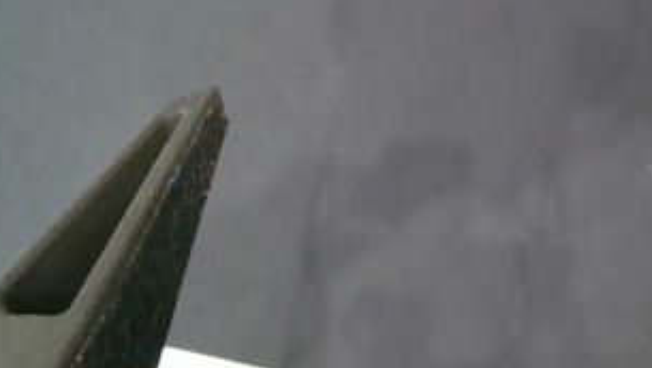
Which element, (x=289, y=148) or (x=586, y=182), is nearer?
(x=586, y=182)

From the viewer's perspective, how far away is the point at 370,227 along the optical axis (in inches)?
13.60

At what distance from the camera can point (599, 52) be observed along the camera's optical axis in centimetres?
27.9

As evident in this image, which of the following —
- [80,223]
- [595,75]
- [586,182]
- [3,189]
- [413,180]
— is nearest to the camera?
[80,223]

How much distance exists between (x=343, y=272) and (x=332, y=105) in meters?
0.091

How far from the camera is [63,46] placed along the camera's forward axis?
336 millimetres

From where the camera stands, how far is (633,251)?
1.044 feet

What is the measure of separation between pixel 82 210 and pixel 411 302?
280mm

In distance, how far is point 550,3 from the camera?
0.275m

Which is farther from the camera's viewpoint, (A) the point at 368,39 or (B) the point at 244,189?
(B) the point at 244,189

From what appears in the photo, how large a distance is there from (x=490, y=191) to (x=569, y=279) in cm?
6.2

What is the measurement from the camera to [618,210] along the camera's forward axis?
0.310 m

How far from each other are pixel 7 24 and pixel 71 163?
2.84 inches

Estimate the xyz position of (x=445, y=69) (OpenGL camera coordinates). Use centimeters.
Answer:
(5.3, 5.0, -29.9)

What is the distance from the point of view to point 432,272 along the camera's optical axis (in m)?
0.349

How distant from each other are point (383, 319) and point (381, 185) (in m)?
0.079

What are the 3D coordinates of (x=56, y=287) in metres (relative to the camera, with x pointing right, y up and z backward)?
(-0.032, -0.012, -0.091)

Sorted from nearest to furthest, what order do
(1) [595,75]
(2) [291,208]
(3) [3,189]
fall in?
1. (1) [595,75]
2. (2) [291,208]
3. (3) [3,189]

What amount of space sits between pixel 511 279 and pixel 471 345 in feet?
0.154

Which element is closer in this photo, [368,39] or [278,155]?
[368,39]

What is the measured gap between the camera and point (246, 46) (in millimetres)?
316

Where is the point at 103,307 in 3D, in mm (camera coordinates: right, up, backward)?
(-24, -14, -83)

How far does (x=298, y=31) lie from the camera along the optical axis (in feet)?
1.006
